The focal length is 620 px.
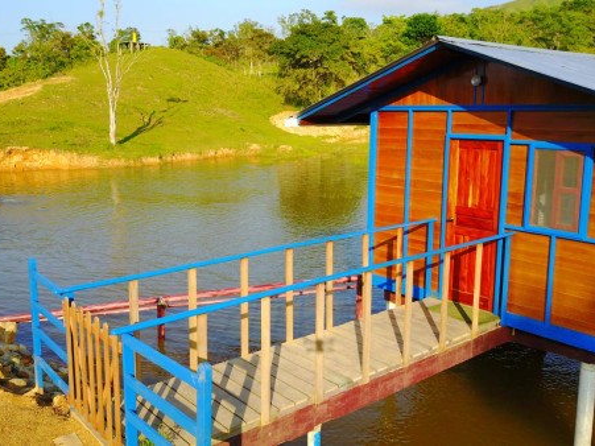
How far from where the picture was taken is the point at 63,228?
85.8 ft

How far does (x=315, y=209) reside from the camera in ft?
103

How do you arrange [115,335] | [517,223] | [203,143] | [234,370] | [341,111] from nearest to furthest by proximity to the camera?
[115,335], [234,370], [517,223], [341,111], [203,143]

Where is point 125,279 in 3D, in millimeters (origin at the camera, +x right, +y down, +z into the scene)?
(-2321, 758, 8274)

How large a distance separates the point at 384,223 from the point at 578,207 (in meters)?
3.98

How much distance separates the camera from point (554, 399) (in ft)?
40.4

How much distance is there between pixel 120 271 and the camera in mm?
20010

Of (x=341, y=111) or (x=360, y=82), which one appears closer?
(x=360, y=82)

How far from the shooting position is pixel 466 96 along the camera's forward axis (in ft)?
34.6

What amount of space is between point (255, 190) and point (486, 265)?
88.9ft

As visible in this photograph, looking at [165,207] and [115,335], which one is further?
[165,207]

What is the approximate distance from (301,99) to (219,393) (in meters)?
71.8

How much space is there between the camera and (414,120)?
1139cm

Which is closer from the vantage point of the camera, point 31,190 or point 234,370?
point 234,370

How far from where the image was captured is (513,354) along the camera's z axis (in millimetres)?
14151

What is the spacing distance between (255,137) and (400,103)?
49342 mm

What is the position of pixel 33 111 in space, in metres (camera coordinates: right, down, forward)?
(-24.88, -10.51, 57.34)

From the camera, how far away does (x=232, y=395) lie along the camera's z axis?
7531 millimetres

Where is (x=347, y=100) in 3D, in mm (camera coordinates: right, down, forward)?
(972, -2375, 12050)

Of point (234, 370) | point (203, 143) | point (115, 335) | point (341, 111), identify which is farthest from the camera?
point (203, 143)

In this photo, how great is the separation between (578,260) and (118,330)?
6645mm

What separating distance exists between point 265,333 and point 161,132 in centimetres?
5392

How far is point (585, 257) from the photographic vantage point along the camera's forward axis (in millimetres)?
9099
